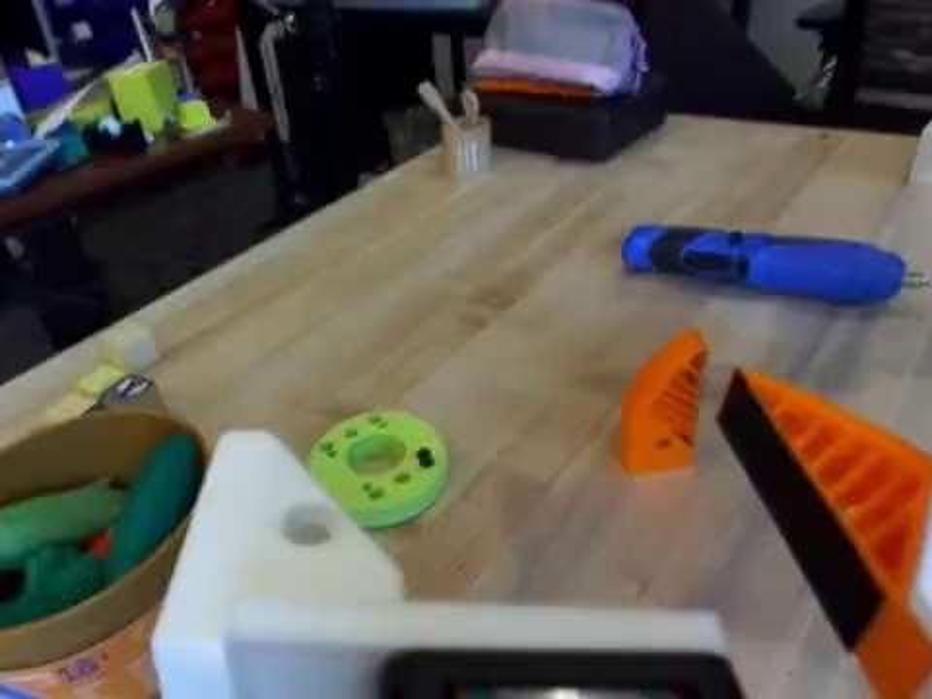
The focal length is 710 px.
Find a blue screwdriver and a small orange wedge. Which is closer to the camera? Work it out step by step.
Blue screwdriver: pixel (764, 263), depth ≈ 56.2 cm
Small orange wedge: pixel (666, 397), depth ≈ 41.2 cm
Compare the depths: 41.2 < 56.2
Closer: small orange wedge
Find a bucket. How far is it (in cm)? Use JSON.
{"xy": [55, 534], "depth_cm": 36.4}
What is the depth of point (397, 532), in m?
0.430
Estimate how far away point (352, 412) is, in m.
0.534
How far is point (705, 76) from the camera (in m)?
1.604
